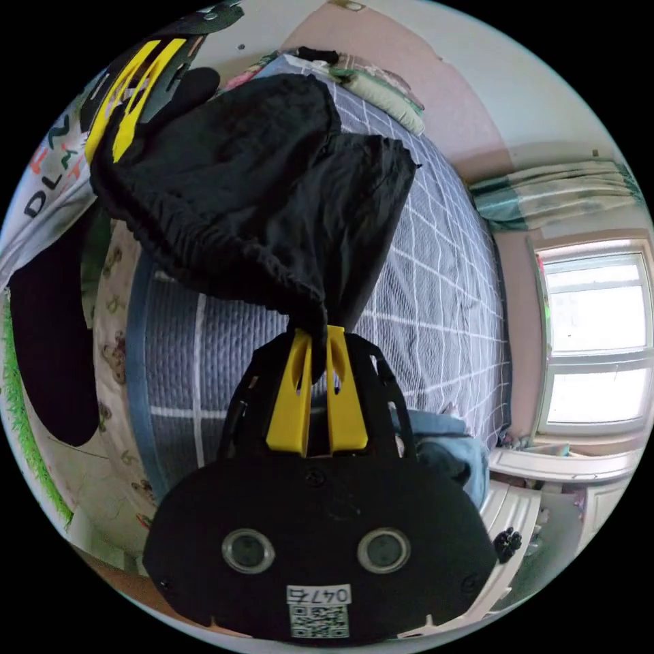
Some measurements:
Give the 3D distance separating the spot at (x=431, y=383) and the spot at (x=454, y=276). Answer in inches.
17.0
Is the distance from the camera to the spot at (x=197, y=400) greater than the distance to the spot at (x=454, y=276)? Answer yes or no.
no
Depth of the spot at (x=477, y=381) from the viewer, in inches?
29.0
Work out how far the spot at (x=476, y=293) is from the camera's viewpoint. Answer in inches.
30.9
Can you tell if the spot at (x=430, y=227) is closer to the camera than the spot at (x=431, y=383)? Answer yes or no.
no
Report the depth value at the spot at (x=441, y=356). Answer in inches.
20.8
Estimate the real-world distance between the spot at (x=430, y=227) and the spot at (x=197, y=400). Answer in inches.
30.7
